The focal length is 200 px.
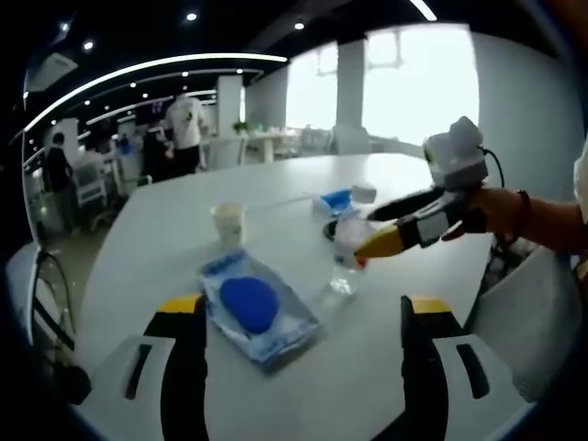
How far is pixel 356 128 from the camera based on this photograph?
1625mm

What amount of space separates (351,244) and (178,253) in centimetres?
35.1

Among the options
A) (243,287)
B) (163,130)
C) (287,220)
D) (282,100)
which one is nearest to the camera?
(243,287)

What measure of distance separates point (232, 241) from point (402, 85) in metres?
2.728

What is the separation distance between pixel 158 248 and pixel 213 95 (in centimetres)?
611.5

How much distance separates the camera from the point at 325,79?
2.984 m

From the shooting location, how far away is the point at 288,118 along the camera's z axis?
4175 mm

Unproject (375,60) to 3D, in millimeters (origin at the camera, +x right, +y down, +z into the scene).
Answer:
(1077, -2271, 2023)

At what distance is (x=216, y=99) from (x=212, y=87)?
0.670 metres

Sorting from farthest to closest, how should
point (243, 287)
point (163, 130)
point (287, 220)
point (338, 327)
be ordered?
point (163, 130)
point (287, 220)
point (243, 287)
point (338, 327)

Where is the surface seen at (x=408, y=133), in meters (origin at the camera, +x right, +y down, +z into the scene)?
(1.364, -1.046, 2.067)

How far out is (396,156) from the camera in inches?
67.72

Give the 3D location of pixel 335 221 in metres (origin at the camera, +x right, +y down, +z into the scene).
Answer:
(0.087, 0.016, 0.490)

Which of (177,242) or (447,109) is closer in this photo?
(177,242)

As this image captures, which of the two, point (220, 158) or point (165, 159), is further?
point (165, 159)

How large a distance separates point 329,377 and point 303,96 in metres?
4.357

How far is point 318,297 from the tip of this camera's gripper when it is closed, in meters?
0.178

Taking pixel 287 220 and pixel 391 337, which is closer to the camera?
pixel 391 337

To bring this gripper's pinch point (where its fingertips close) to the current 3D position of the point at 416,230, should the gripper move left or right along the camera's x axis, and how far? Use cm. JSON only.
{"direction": "right", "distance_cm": 10.3}

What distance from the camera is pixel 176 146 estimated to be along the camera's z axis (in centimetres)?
198.7

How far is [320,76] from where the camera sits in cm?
305.9

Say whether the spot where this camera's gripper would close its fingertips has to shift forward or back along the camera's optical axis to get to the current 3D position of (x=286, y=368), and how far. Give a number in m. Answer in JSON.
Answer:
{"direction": "forward", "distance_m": 0.052}

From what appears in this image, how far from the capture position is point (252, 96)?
527.1 centimetres

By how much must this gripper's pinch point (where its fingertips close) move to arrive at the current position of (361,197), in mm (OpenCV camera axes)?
(73, -72, 98)

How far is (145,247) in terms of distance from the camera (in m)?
0.356

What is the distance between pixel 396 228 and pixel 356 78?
126.00 inches

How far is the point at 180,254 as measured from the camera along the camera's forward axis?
354 mm
